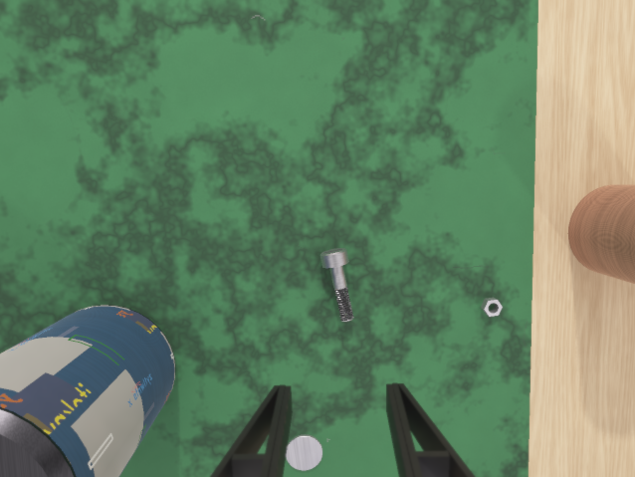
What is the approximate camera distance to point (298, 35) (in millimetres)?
222

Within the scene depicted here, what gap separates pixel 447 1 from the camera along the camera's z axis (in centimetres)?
22.2

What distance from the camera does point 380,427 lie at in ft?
0.832

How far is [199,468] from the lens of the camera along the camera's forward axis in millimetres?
253

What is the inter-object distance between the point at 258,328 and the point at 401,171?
0.122 metres

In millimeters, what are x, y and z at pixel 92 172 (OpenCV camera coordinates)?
(-122, -36, 227)

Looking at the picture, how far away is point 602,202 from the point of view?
8.77 inches

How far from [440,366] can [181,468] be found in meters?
0.166

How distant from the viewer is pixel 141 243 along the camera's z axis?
23.3cm

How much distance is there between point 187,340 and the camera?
9.52 inches

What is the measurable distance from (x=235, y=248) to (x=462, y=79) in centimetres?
15.9

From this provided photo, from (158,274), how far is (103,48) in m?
0.124

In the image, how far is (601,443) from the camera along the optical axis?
0.862 feet

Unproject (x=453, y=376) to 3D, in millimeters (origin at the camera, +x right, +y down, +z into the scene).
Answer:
(83, 84, 251)
